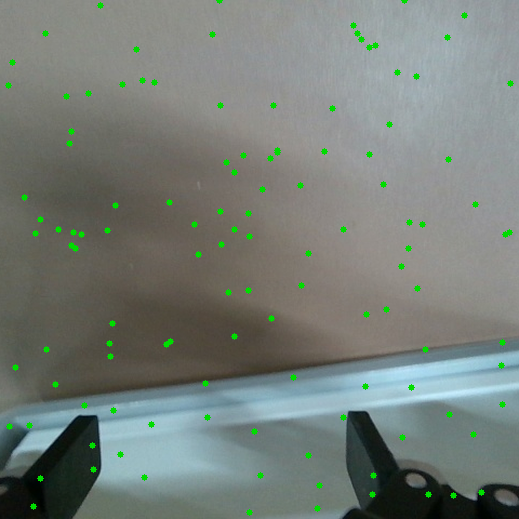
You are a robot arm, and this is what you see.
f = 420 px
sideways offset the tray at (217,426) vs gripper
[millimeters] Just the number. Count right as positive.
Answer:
-5
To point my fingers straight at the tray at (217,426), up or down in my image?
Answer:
down
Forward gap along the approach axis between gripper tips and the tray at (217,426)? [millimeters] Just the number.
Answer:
19
